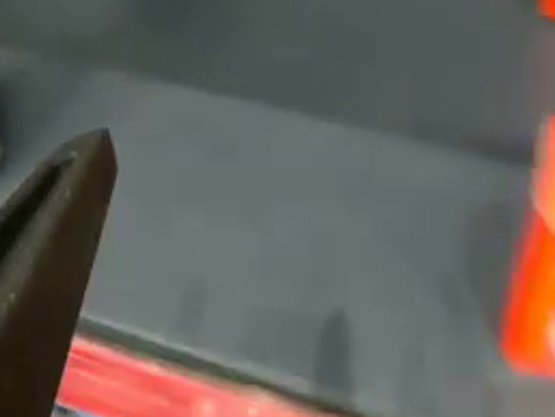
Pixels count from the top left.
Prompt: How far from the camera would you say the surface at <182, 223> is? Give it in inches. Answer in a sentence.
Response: The estimated depth of the surface at <182, 223> from the camera is 13.4 in.

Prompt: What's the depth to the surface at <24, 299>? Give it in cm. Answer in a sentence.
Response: The z-distance from the camera to the surface at <24, 299> is 9.1 cm.

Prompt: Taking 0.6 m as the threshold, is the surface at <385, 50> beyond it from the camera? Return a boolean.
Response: false

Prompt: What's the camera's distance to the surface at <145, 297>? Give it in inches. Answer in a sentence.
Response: Relative to the camera, the surface at <145, 297> sits at a depth of 12.7 in.

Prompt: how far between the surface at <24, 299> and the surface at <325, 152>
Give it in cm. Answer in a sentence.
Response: The distance from the surface at <24, 299> to the surface at <325, 152> is 27.3 cm.

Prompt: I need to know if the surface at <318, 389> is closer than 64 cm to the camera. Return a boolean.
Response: true

